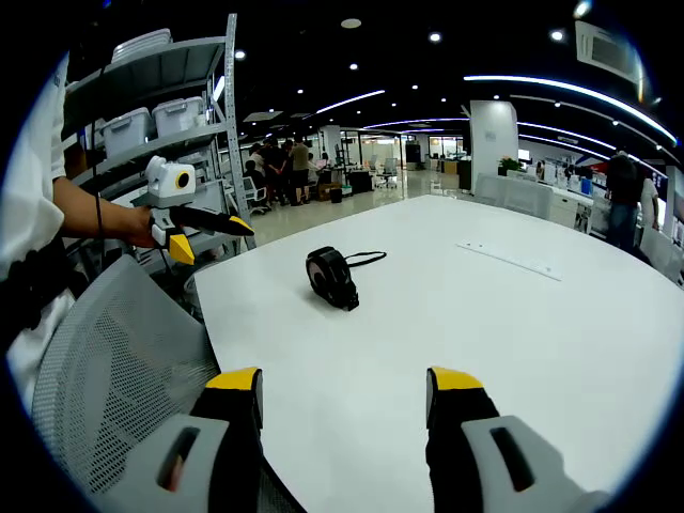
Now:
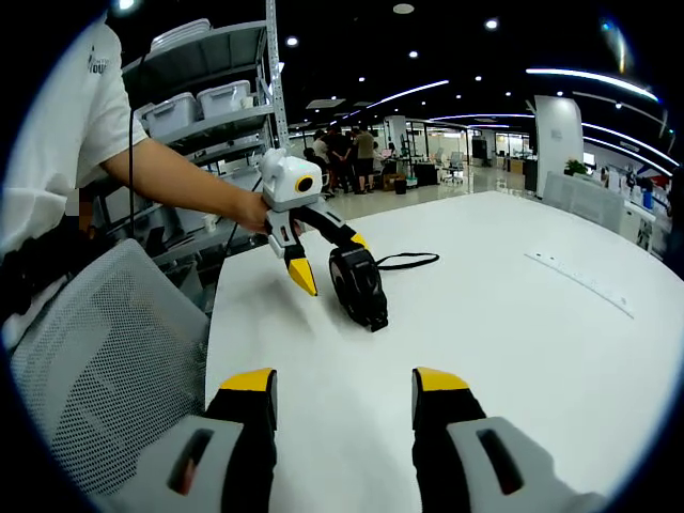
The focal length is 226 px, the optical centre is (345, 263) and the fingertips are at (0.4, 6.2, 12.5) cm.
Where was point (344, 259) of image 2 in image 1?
[323, 258]
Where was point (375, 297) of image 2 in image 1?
[347, 285]
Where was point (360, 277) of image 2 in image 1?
[337, 270]
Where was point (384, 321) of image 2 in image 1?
[356, 302]
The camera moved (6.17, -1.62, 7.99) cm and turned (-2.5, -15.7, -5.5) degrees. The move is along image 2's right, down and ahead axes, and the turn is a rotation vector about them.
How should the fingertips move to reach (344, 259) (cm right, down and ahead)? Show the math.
In image 1: (323, 258)
Lens distortion: small
Without the rotation = (323, 258) rotated by (2.5, 15.7, 5.5) degrees = (386, 249)
Parallax in x = 386 - 344 = 42 px
Pixels from centre = 386 - 345 = 41 px
Depth = (focal length × move right - pixels from centre × move ahead) / parallax = (226 × 6.17 - 41 × 7.99) / 42 = (1394.42 - 327.59) / 42 = 1066.83 / 42 = 25.4 cm
Right of the camera = (x - centre x) × depth / focal length = (344 - 345) × 25.4 / 226 = -0.1 cm
Down from the camera = (y - centre y) × depth / focal length = (259 - 263) × 25.4 / 226 = -0.4 cm
From the fingertips = (right, down, depth) - fingertips = (-0.1, -0.4, 25.4) - (0.4, 6.2, 12.5) = (-0.5, -6.6, 12.9) cm
Between the fingers? no
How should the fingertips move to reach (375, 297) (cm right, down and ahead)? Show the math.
In image 1: (347, 285)
Lens distortion: small
Without the rotation = (347, 285) rotated by (2.5, 15.7, 5.5) degrees = (409, 279)
Parallax in x = 409 - 375 = 34 px
Pixels from centre = 409 - 345 = 64 px
Depth = (focal length × move right - pixels from centre × move ahead) / parallax = (226 × 6.17 - 64 × 7.99) / 34 = (1394.42 - 511.36) / 34 = 883.06 / 34 = 26.0 cm
Right of the camera = (x - centre x) × depth / focal length = (375 - 345) × 26.0 / 226 = 3.5 cm
Down from the camera = (y - centre y) × depth / focal length = (297 - 263) × 26.0 / 226 = 3.9 cm
From the fingertips = (right, down, depth) - fingertips = (3.5, 3.9, 26.0) - (0.4, 6.2, 12.5) = (3.1, -2.3, 13.5) cm
Between the fingers? no
